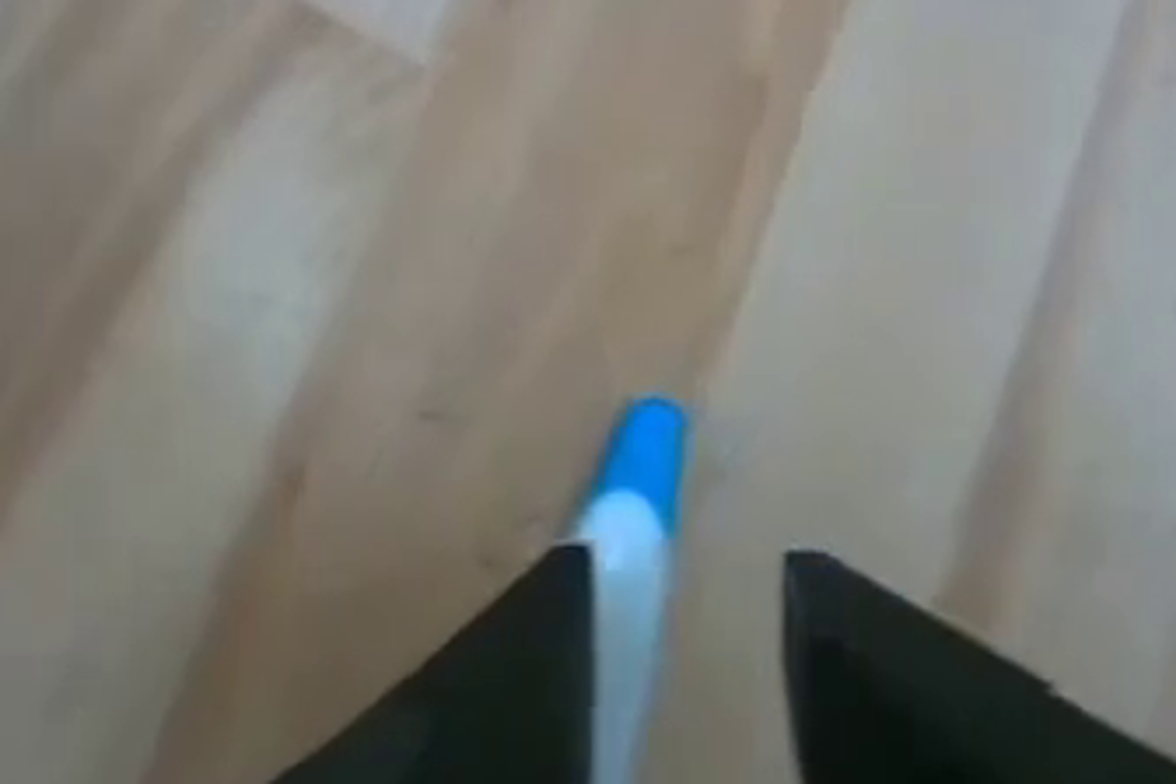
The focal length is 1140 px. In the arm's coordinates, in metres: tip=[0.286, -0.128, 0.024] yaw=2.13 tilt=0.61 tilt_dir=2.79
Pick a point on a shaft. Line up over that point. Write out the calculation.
Shaft: at (621, 596)
Where the gripper would land: (615, 574)
Offset right in the picture ≈ 0.001 m
Offset up in the picture ≈ -0.003 m
Picture right, in the arm's axes = (cos(yaw), sin(yaw)) = (cos(2.13), sin(2.13)) = (-0.531, 0.848)
Picture up, in the arm's axes = (-sin(yaw), cos(yaw)) = (-0.848, -0.531)
Move = offset right × picture right + offset up × picture up = 0.001 × (-0.531, 0.848) + (-0.003) × (-0.848, -0.531) = (0.002, 0.002) m
New position = tip + move = (0.286, -0.128) + (0.002, 0.002) = (0.288, -0.126) m
Length of the move = √(0.002² + 0.002²) = 0.003 m
Lined up already (within 0.02 m)? 0.003 < 0.02, so yes
